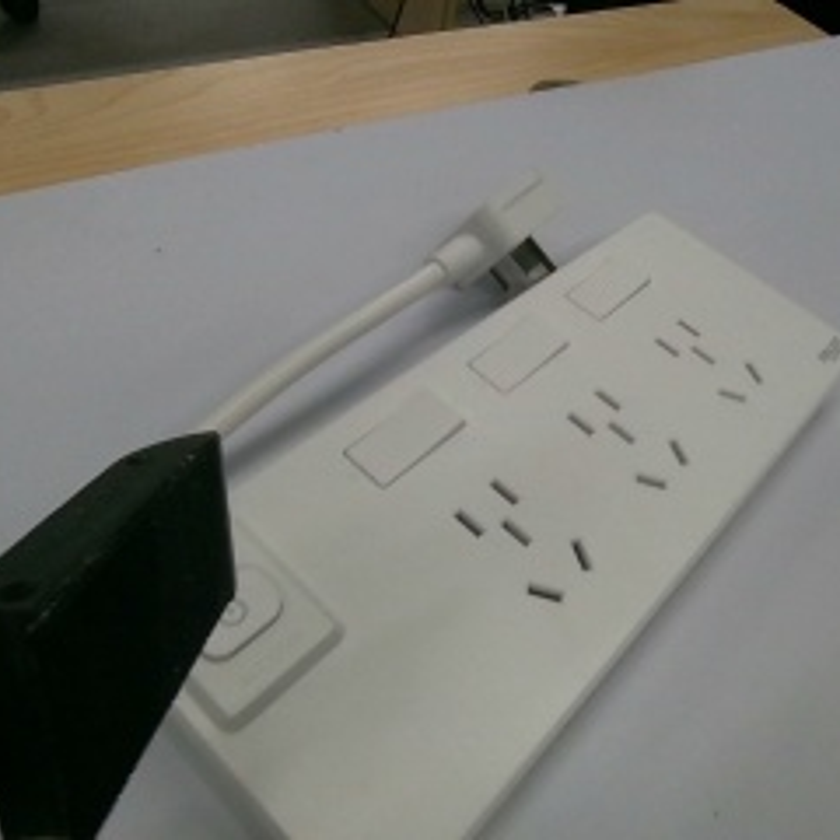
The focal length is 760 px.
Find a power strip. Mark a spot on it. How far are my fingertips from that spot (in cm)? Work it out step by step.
Where the fingertips would meet: at (538, 470), depth: about 11.4 cm
Power strip: at (474, 533), depth: about 17.2 cm
Forward = object depth - fingertip depth = 17.2 - 11.4 = 5.8 cm
Right of the fingertips: about -0.9 cm
Down from the fingertips: about 1.8 cm
Straight-line distance = sqrt(forward^2 + right^2 + down^2) = sqrt(5.8^2 + (-0.9)^2 + 1.8^2) = 6.1 cm
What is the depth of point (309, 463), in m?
0.17
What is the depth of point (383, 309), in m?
0.21
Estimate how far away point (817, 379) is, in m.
0.23
